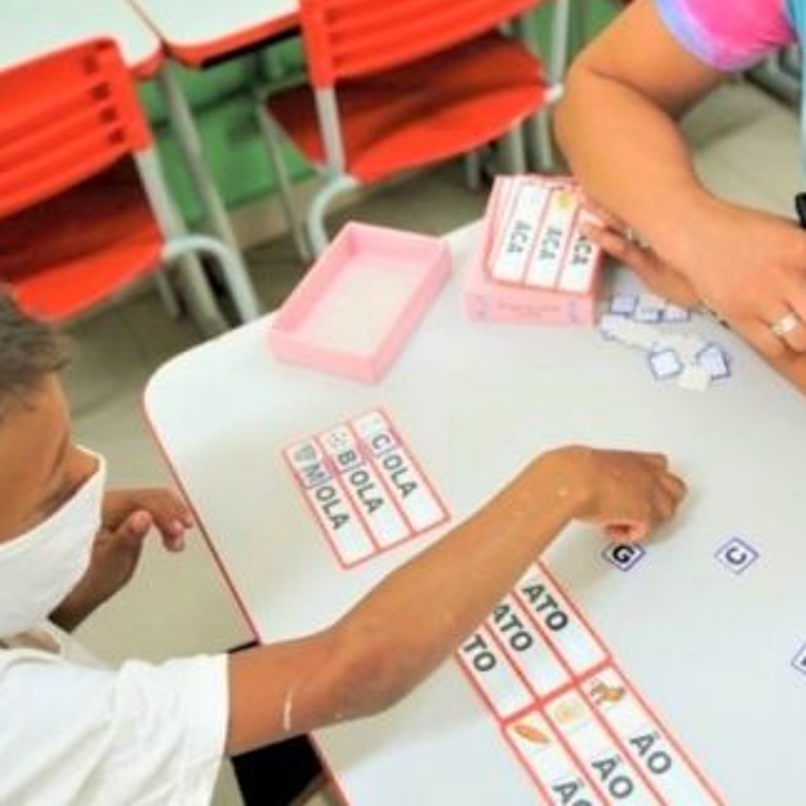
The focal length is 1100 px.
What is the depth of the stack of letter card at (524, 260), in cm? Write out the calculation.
Edges: (532, 175), (532, 324)
True size ≈ 15.5 cm
Size in the image = 324 − 175 = 149 px
Depth = focal length × true size / size in the image = 1100 × 15.5 / 149 = 114.4 cm
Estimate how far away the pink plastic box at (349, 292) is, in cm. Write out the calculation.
Edges: (405, 231), (313, 369)
True size ≈ 17.6 cm
Size in the image = √((405 − 313)² + (369 − 231)²) = 166 px
Depth = focal length × true size / size in the image = 1100 × 17.6 / 166 = 116.6 cm
